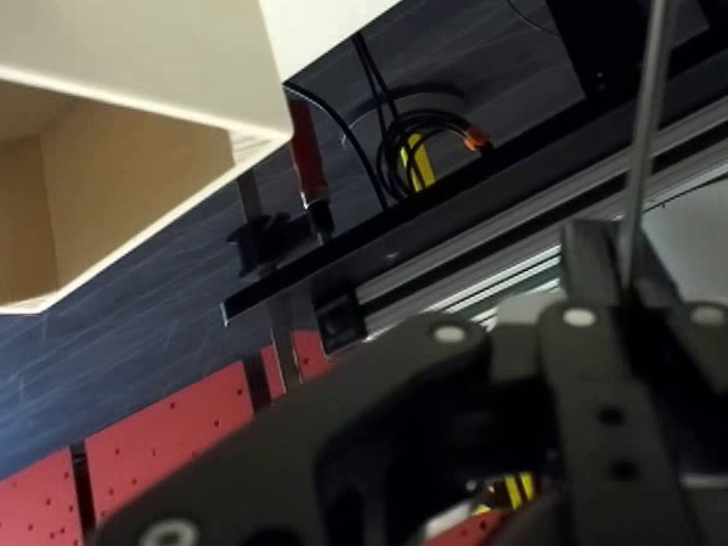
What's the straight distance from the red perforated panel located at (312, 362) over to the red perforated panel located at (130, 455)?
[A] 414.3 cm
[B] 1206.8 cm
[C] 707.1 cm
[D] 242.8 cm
[A]
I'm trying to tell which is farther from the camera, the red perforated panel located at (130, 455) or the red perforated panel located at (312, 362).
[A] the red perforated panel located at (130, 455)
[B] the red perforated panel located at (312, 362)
[A]
